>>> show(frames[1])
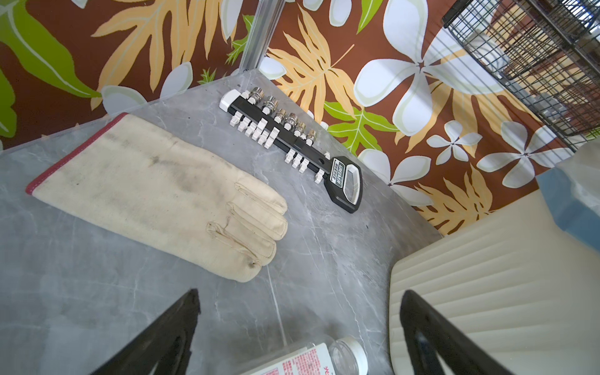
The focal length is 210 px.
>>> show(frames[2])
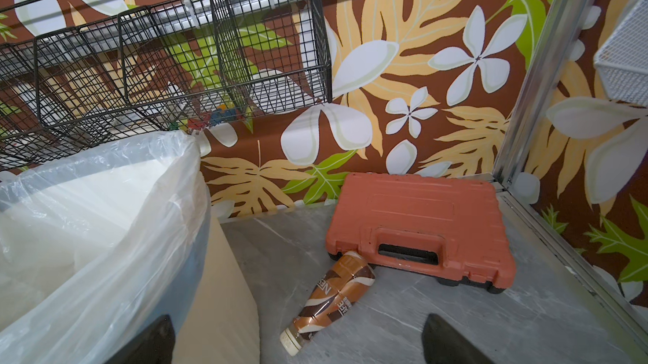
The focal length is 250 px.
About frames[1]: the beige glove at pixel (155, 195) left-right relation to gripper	Left.
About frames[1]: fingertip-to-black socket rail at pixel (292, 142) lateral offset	0.8 cm to the left.
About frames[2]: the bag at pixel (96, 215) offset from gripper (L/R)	24.1 cm to the left.
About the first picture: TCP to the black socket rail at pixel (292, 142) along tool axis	33.6 cm.
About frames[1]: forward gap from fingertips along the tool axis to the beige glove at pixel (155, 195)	14.6 cm.
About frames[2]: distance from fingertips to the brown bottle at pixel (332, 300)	28.2 cm.
